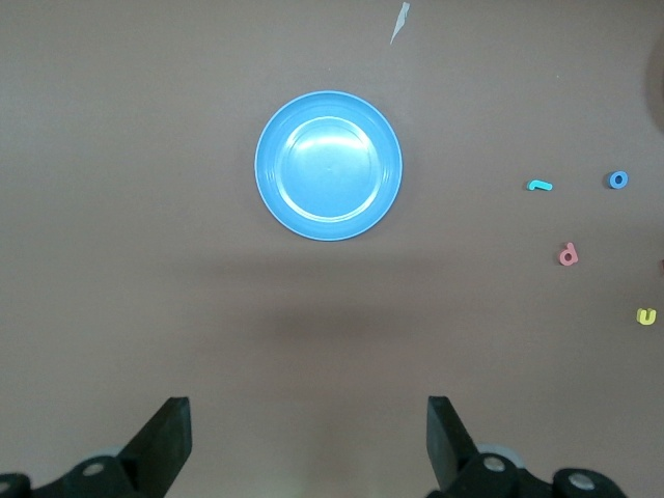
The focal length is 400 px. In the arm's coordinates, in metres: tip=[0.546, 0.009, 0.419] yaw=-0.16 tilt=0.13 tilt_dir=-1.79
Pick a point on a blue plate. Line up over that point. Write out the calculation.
Blue plate: at (328, 167)
Spot straight below the gripper: (329, 234)
Error right in the picture ≈ 0.000 m
Error up in the picture ≈ 0.091 m
Picture right, in the arm's axes = (cos(yaw), sin(yaw)) = (cos(-0.16), sin(-0.16)) = (0.987, -0.159)
Picture up, in the arm's axes = (-sin(yaw), cos(yaw)) = (0.159, 0.987)
Move = error right · picture right + error up · picture up = 0.000 · (0.987, -0.159) + 0.091 · (0.159, 0.987) = (0.014, 0.090) m
Goal = tip + move = (0.546, 0.009) + (0.014, 0.090) = (0.560, 0.099) m
Length of the move = √(0.014² + 0.090²) = 0.091 m
Already lined up (within 0.02 m)? 0.091 ≥ 0.02, so no
